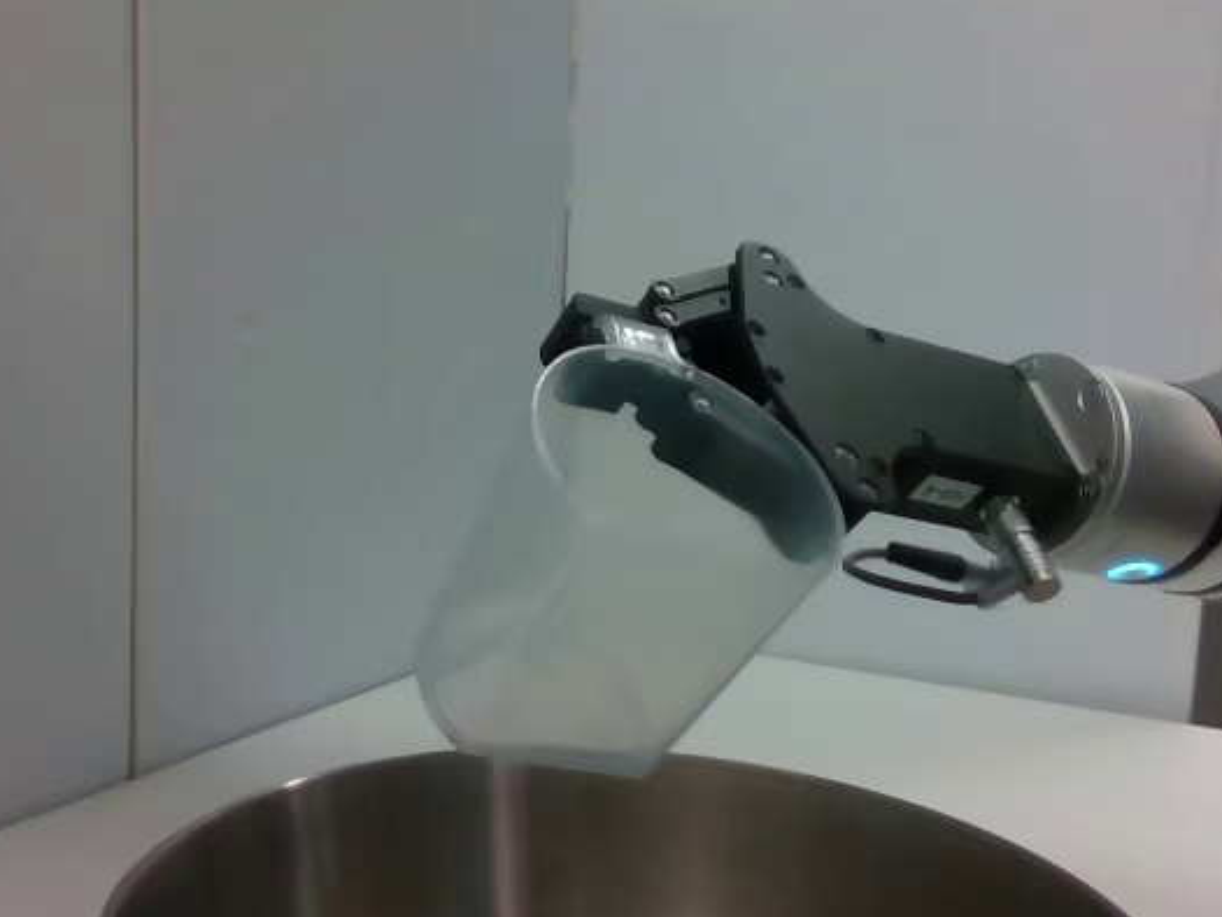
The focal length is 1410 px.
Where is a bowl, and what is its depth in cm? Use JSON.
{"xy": [648, 911], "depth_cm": 38.7}
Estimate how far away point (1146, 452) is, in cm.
37.1
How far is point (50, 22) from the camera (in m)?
0.549
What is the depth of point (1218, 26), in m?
0.732
